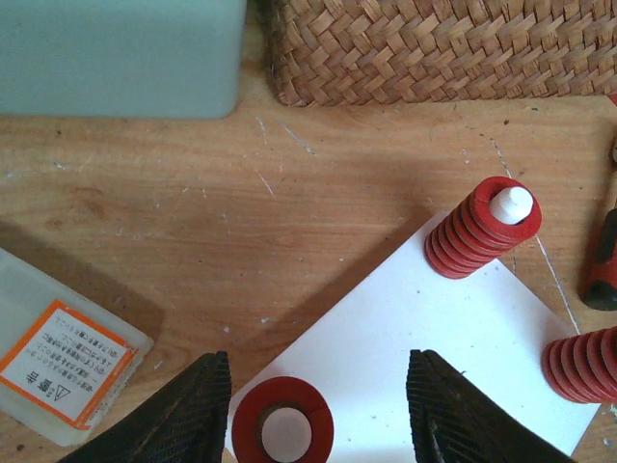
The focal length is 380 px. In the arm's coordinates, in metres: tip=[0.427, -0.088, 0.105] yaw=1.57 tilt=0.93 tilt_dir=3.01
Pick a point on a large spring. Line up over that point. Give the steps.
Large spring: pixel (281, 433)
Going straight down, the gripper lands at: (307, 378)
Error right in the picture ≈ -0.008 m
Error up in the picture ≈ -0.015 m
Picture right, in the arm's axes = (cos(yaw), sin(yaw)) = (cos(1.57), sin(1.57)) = (0.001, 1.000)
Picture up, in the arm's axes = (-sin(yaw), cos(yaw)) = (-1.000, 0.001)
Move = error right × picture right + error up × picture up = -0.008 × (0.001, 1.000) + (-0.015) × (-1.000, 0.001) = (0.015, -0.008) m
Target = tip + move = (0.427, -0.088) + (0.015, -0.008) = (0.442, -0.096) m
Length of the move = √(0.015² + (-0.008)²) = 0.017 m
Lined up before moving (within 0.02 m)? 0.017 < 0.02, so yes
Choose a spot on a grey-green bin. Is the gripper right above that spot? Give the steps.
Grey-green bin: pixel (115, 53)
Going straight down, the gripper lands at: (307, 378)
Error right in the picture ≈ -0.086 m
Error up in the picture ≈ 0.134 m
Picture right, in the arm's axes = (cos(yaw), sin(yaw)) = (cos(1.57), sin(1.57)) = (0.001, 1.000)
Picture up, in the arm's axes = (-sin(yaw), cos(yaw)) = (-1.000, 0.001)
Move = error right × picture right + error up × picture up = -0.086 × (0.001, 1.000) + 0.134 × (-1.000, 0.001) = (-0.134, -0.086) m
Target = tip + move = (0.427, -0.088) + (-0.134, -0.086) = (0.293, -0.174) m
Length of the move = √((-0.134)² + (-0.086)²) = 0.159 m
Lined up (within 0.02 m)? 0.159 ≥ 0.02, so no
